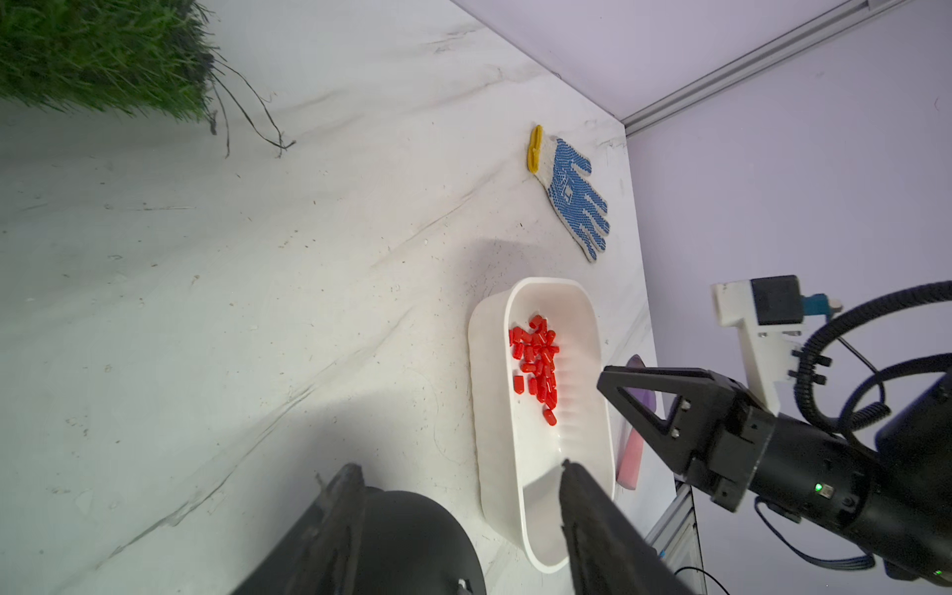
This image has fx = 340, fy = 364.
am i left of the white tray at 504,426 yes
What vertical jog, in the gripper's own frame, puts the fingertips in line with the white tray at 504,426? down by 13.9 centimeters
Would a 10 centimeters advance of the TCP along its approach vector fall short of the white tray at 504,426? yes
